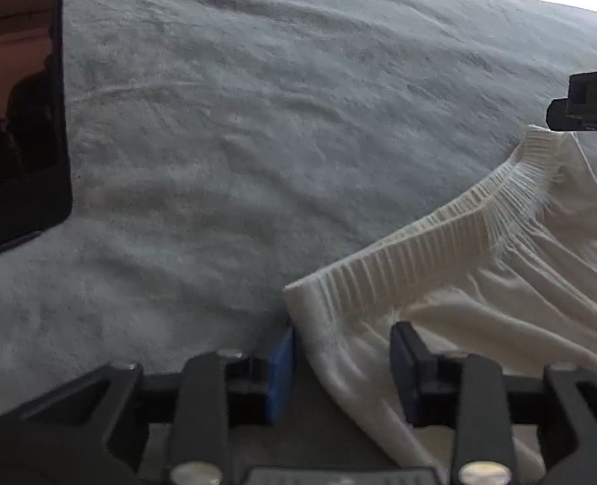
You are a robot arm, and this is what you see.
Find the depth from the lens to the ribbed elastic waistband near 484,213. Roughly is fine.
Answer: 208 millimetres
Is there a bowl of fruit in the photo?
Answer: No, there is no bowl of fruit in view.
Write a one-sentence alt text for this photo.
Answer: Black gripper fingers reach toward a white garment with a gathered elastic waistband on grey fabric.
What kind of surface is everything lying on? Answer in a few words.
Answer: A wrinkled grey fabric surface
